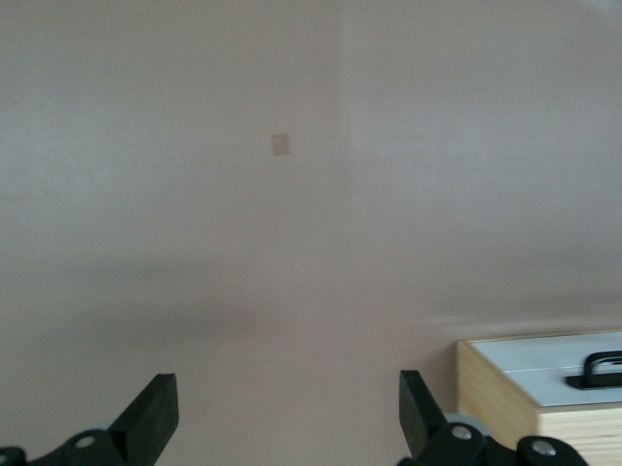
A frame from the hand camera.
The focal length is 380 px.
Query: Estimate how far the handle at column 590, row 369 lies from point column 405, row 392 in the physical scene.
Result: 0.413 metres.
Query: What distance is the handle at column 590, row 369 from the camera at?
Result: 0.425 metres.
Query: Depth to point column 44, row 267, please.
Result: 0.543 metres.
